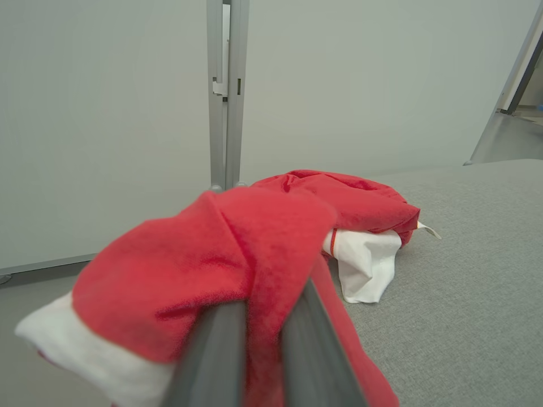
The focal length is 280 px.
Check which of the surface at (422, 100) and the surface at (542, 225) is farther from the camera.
the surface at (422, 100)
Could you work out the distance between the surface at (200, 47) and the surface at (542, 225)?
approx. 66.3 centimetres
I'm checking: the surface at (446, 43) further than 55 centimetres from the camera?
yes
